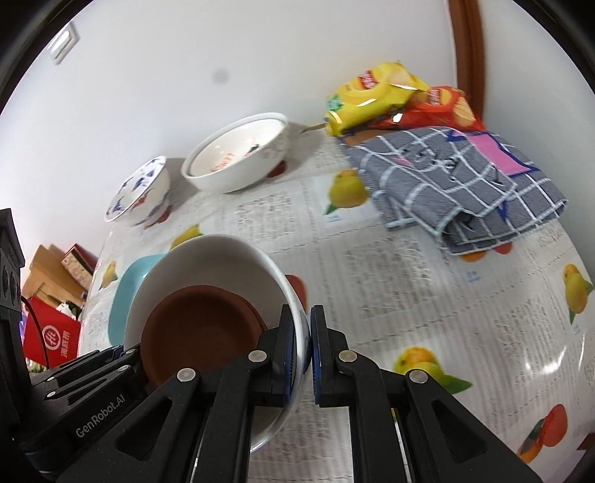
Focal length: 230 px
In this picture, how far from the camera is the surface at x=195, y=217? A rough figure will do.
It's roughly 35 cm from the lens.

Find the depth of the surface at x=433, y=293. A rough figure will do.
19 cm or so.

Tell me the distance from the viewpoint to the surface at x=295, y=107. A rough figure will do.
It's about 39 cm away.

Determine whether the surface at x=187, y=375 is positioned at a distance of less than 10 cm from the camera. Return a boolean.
True

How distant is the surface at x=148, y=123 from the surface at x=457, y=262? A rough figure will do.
Roughly 58 cm in a straight line.

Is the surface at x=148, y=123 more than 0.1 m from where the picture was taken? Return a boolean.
True

